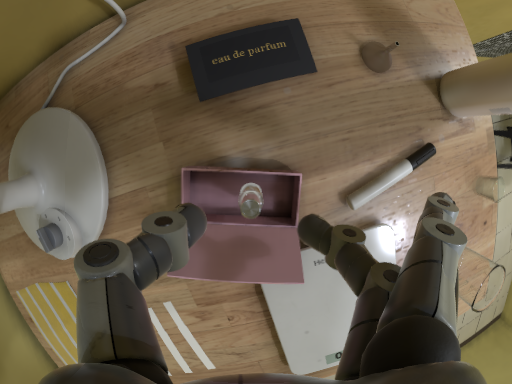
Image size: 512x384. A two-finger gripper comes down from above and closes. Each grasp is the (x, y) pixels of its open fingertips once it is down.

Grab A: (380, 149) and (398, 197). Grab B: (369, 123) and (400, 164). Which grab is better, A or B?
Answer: A

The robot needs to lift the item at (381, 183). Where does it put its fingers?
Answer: [[386, 158], [397, 187]]

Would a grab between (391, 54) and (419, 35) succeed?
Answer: No

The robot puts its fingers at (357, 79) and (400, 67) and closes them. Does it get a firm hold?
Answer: No

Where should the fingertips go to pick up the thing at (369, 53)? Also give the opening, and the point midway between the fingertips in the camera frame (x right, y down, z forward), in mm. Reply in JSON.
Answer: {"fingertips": [[361, 38], [402, 70]], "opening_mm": 60, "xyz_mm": [142, -155, 217]}

